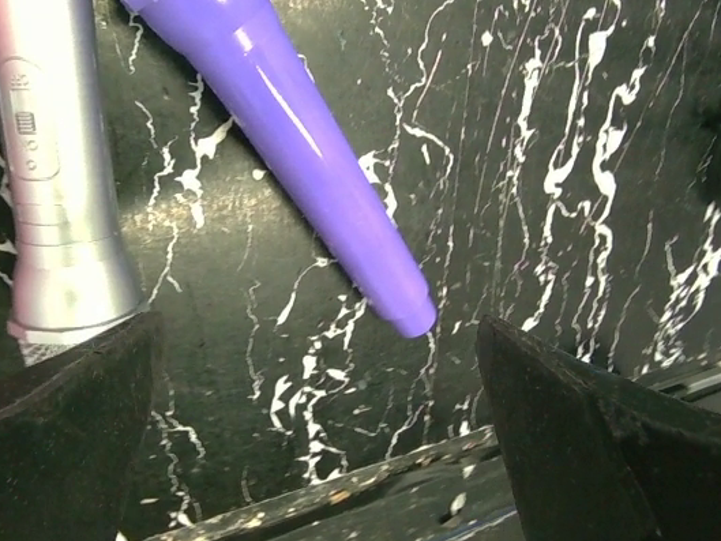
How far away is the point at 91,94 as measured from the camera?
6.81 inches

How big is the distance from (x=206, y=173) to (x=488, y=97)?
155 millimetres

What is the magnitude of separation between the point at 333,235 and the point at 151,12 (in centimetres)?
11.4

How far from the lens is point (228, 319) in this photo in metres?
0.260

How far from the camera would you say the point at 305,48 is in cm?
23.0

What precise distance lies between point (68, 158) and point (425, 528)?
360mm

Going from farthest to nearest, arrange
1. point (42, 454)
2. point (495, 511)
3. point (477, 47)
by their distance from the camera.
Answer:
point (495, 511), point (477, 47), point (42, 454)

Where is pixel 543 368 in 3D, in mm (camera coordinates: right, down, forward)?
(37, 20, 111)

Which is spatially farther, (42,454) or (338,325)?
(338,325)

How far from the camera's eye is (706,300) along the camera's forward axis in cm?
47.1

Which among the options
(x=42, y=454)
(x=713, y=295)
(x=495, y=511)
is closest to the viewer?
(x=42, y=454)

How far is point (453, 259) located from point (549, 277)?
0.086 m

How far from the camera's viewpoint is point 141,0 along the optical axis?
0.163m

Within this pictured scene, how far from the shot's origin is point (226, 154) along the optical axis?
231mm

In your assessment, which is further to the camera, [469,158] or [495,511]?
[495,511]

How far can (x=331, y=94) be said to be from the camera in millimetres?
244

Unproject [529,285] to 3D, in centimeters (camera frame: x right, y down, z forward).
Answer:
(11.0, 1.0, 35.6)

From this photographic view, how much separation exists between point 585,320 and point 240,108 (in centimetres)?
30.6

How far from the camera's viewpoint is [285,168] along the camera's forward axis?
216 mm

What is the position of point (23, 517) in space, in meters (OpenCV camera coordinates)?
(-0.051, 0.037, 0.077)

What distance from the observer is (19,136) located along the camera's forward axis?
0.163 meters

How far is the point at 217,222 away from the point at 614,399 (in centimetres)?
18.8
